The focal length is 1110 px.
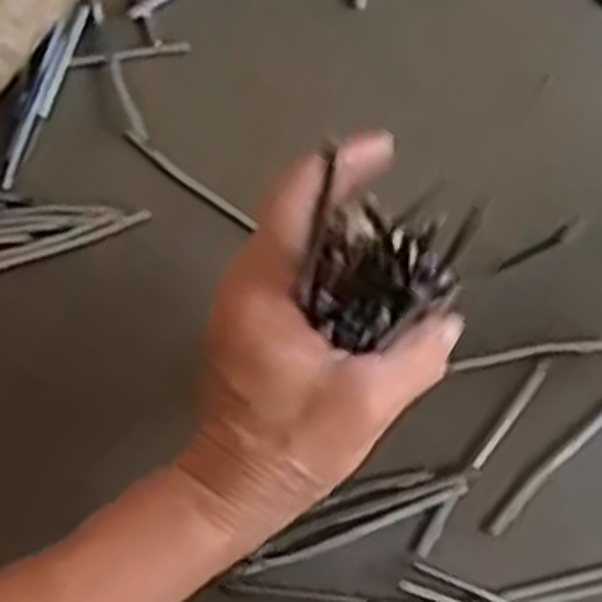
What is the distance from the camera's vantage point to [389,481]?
478 mm

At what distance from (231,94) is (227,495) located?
0.232m

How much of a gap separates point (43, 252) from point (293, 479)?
0.636ft

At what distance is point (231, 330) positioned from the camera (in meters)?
0.377

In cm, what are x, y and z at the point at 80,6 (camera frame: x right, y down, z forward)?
(-10.5, -14.0, 54.2)

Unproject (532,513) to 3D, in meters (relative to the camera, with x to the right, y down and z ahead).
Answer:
(0.101, 0.092, 0.479)

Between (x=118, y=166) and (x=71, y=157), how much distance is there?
0.079 feet

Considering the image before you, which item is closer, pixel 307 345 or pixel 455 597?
pixel 307 345

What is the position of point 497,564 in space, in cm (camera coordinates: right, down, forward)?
(8.4, 11.3, 47.2)

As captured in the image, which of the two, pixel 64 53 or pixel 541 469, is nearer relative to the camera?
pixel 541 469

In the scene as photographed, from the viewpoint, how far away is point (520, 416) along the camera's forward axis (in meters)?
0.490

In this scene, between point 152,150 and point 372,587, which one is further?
point 152,150

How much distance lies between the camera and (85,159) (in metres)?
0.534

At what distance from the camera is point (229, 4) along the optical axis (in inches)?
21.85

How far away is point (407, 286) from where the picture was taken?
0.356 m

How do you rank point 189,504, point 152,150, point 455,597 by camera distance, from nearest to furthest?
point 189,504 → point 455,597 → point 152,150

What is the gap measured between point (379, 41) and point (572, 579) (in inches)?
10.60

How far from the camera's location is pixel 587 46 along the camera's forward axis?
548mm

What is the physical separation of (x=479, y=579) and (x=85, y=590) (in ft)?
0.603

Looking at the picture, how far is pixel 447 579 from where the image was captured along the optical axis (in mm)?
465

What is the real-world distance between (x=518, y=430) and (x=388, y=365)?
0.125m

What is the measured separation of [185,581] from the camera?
38.5cm

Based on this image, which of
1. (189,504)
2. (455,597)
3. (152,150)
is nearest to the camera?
(189,504)
